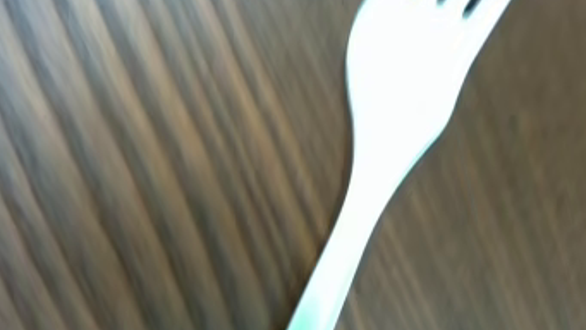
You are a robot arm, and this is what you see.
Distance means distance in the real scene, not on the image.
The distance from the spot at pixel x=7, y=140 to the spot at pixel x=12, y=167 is 0.2 inches.
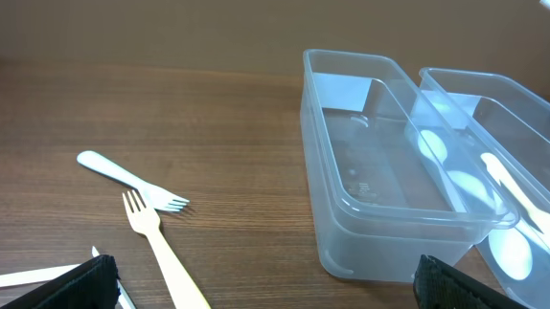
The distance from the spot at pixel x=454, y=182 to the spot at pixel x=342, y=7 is 14.8 inches.
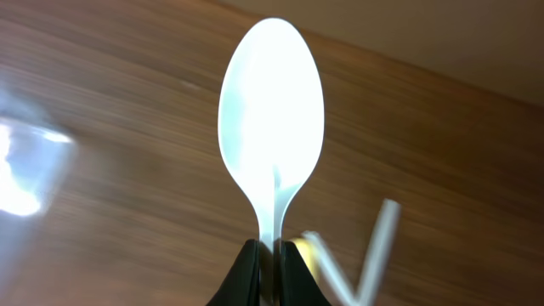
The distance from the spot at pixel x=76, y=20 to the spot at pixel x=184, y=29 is 4.1 inches.
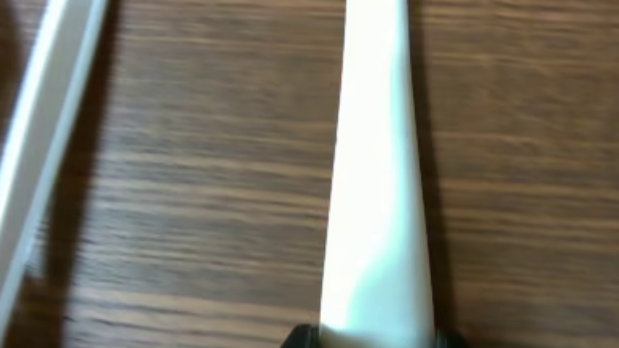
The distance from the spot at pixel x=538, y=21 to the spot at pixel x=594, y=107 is 0.8 inches.
